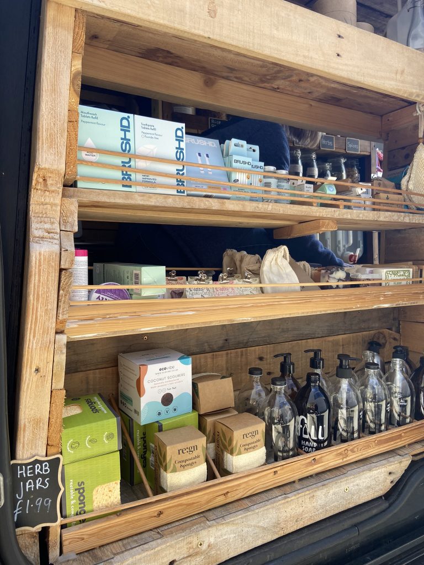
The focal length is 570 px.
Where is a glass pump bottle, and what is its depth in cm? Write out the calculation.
Location: (346, 404)
Endpoints: (345, 354), (345, 442)
Apparent span = 442 - 354 = 88 px
Real span ≈ 23.7 cm
Distance = focal length × real span / apparent span = 570 × 23.7 / 88 = 153.5 cm
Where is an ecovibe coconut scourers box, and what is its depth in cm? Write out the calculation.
Location: (155, 384)
Endpoints: (119, 390), (191, 379)
Apparent span = √((191 - 119)² + (390 - 379)²) = 73 px
Real span ≈ 17.2 cm
Distance = focal length × real span / apparent span = 570 × 17.2 / 73 = 134.3 cm
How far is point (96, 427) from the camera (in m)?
1.213
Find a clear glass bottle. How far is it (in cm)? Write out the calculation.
Location: (280, 423)
Endpoints: (278, 377), (280, 460)
Apparent span = √((280 - 278)² + (460 - 377)²) = 83 px
Real span ≈ 21.3 cm
Distance = focal length × real span / apparent span = 570 × 21.3 / 83 = 146.3 cm
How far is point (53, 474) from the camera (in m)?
1.136
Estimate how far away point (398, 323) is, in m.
2.011
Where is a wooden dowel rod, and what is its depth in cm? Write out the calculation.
Location: (132, 448)
Endpoints: (110, 394), (150, 496)
Apparent span = √((150 - 110)² + (496 - 394)²) = 110 px
Real span ≈ 25.1 cm
Distance = focal length × real span / apparent span = 570 × 25.1 / 110 = 130.1 cm
